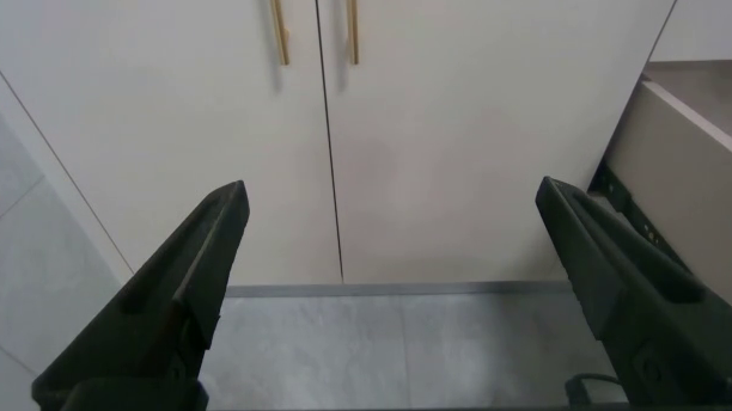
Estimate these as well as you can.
[request] Need the farther of the spot at pixel (37, 126) and the spot at pixel (384, 251) from the camera.
[reply] the spot at pixel (384, 251)
[request] Tell me the distance between the spot at pixel (52, 331) and the spot at pixel (263, 178). In cm, please. A rough figure will do.
[reply] 42 cm
[request] Which has more distance from the camera: the spot at pixel (52, 331) or the spot at pixel (324, 56)?
[reply] the spot at pixel (52, 331)
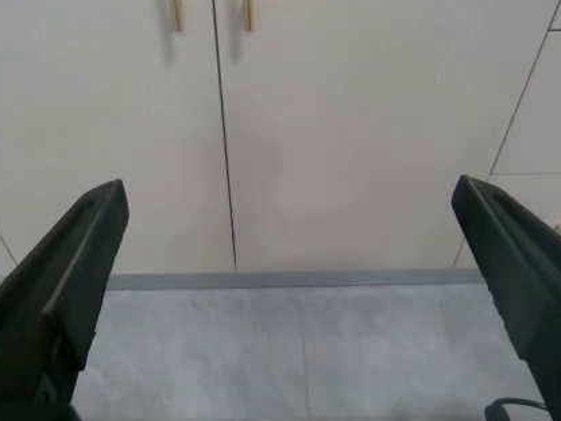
[request] Need the farther of the spot at pixel (367, 169) and the spot at pixel (134, 53) from the camera.
[reply] the spot at pixel (367, 169)
[request] Tell me the distance between the spot at pixel (367, 169) and the spot at pixel (464, 390). In cm, please. A rough figure will do.
[reply] 45 cm
[request] Which has more distance from the camera: the spot at pixel (464, 390) or the spot at pixel (558, 109)?
[reply] the spot at pixel (464, 390)
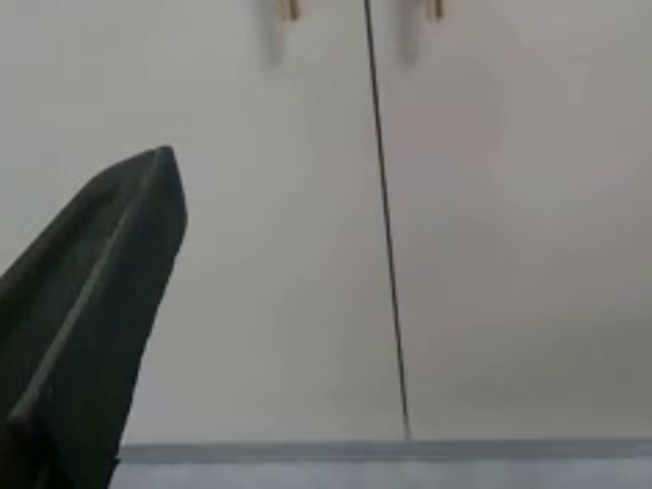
[request] Need the farther of the spot at pixel (518, 482) and the spot at pixel (404, 233) from the camera.
[reply] the spot at pixel (518, 482)
[request] Tell me the distance between the spot at pixel (614, 421) and the spot at pixel (404, 233). In cm, please. A rough figure will do.
[reply] 32 cm
[request] Which has more distance from the camera: the spot at pixel (341, 59) or the spot at pixel (515, 426)?
[reply] the spot at pixel (515, 426)
